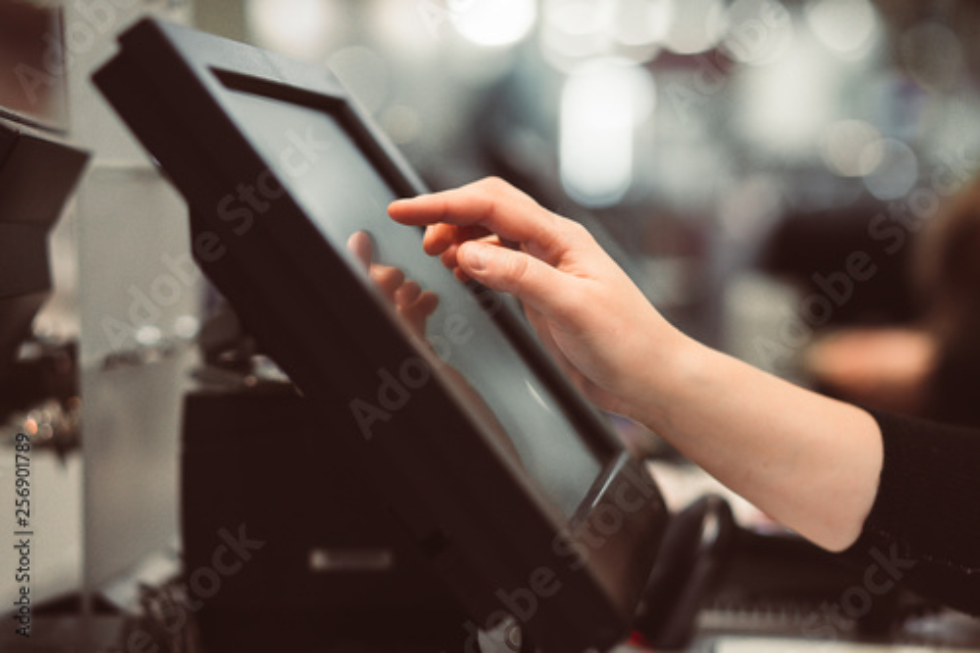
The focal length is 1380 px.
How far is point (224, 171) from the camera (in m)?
0.62
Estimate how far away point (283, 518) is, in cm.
89.5
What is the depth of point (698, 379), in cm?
79.8
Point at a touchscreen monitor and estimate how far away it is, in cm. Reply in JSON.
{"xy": [396, 338], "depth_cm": 61.2}
